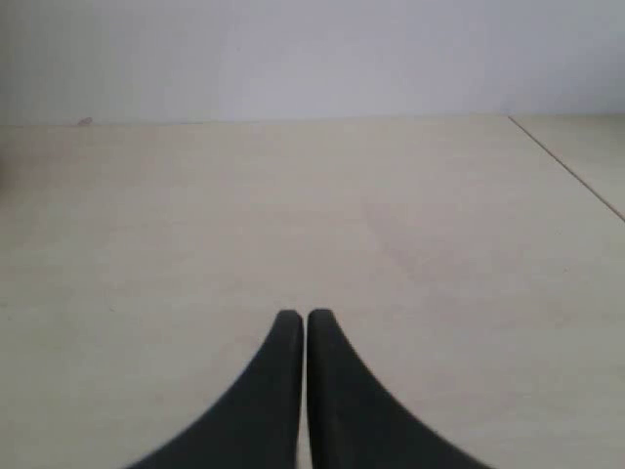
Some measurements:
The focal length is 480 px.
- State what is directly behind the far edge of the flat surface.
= A plain, pale wall
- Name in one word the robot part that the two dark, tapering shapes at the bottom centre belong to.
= Gripper
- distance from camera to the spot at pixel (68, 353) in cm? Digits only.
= 33.6
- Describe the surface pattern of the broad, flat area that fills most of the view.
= It is a pale beige, mostly plain surface with faint, light streaks.
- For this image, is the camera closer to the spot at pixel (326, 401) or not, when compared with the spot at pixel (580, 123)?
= yes
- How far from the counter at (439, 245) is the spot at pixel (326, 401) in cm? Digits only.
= 38.3
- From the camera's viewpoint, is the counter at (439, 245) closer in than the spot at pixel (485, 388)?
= no
